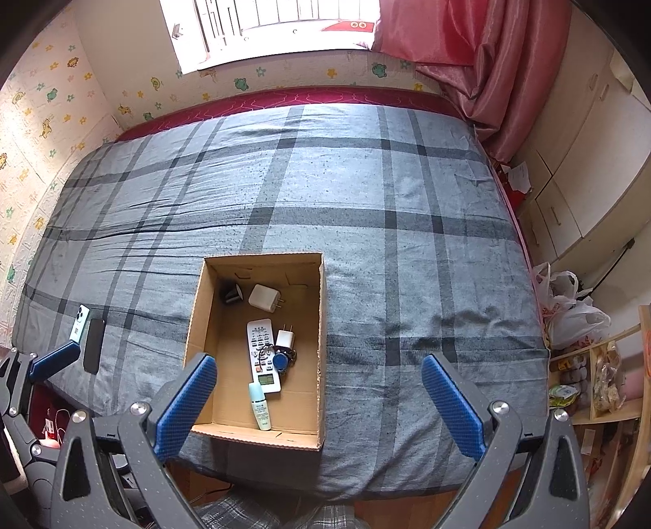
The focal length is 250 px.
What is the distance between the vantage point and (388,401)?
0.390 meters

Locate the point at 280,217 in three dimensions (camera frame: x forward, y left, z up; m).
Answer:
(0.577, 0.095, 0.155)

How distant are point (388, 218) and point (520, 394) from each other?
489mm

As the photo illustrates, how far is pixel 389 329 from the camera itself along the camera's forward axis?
448 mm

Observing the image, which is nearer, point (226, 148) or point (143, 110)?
point (226, 148)

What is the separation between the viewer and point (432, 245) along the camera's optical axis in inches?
20.31

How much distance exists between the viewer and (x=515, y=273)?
0.456 metres

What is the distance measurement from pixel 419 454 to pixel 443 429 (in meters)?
0.062

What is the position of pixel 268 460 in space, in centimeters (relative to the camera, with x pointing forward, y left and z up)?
(35.5, 9.2, -31.3)

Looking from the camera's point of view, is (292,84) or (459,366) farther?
(292,84)

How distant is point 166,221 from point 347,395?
26.00 inches

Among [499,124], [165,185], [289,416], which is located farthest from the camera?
[499,124]

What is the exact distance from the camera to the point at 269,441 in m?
0.286

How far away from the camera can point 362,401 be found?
395mm

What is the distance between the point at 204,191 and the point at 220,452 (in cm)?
67.5

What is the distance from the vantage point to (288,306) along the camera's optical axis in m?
0.480

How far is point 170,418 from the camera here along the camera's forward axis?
69 mm

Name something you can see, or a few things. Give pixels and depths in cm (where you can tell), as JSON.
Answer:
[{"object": "grey plaid bedspread", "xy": [407, 265], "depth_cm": 50.0}, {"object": "blue key fob", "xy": [281, 359], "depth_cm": 41.4}, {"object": "white remote", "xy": [260, 349], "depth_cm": 42.1}, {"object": "teal phone", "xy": [79, 322]}, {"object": "black phone", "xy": [94, 346]}, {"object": "black adapter", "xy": [230, 293], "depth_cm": 47.0}]
